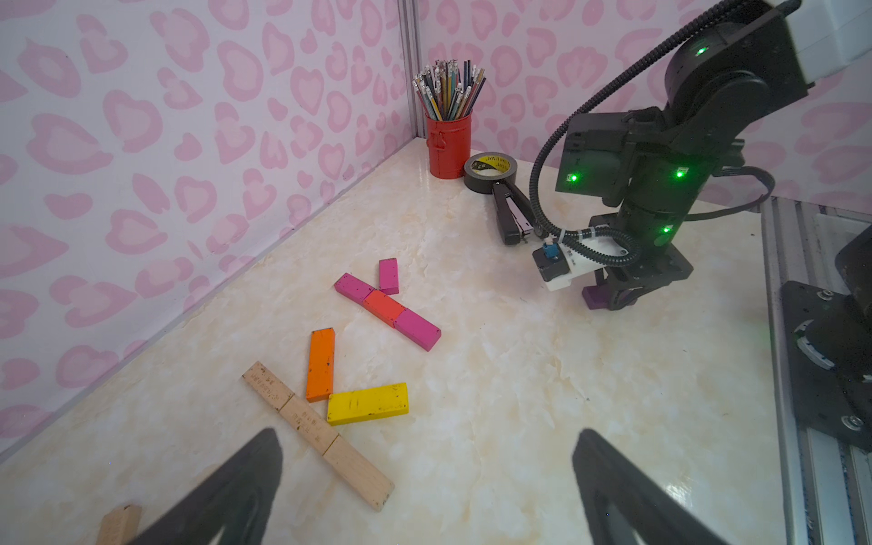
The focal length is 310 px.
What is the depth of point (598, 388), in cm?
34.7
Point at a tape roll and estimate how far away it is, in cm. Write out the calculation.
Location: (488, 167)
Edges: (464, 173), (516, 173)
Apparent span = 516 - 464 = 52 px
True span ~ 9.9 cm
Distance = focal length * true span / apparent span = 310 * 9.9 / 52 = 59.0 cm
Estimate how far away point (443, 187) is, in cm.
64.0
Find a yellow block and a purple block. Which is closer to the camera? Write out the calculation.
Yellow block: at (383, 402), depth ~ 34.5 cm
Purple block: at (410, 324), depth ~ 41.2 cm
Compare the depths: 34.5 < 41.2
Closer: yellow block
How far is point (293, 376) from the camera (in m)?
0.392
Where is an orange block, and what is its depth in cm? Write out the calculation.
Location: (322, 345)
Edges: (319, 400), (322, 329)
Apparent span = sqrt((322 - 319)**2 + (400 - 329)**2) = 71 px
True span ~ 8.7 cm
Distance = focal length * true span / apparent span = 310 * 8.7 / 71 = 38.0 cm
